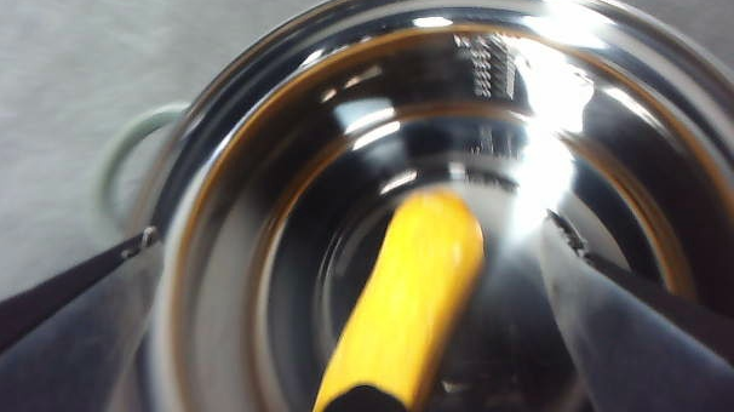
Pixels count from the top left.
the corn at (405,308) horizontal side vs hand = Right
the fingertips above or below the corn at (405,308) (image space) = Above
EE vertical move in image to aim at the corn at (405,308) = Down
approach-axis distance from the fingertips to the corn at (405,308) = 0.066 m
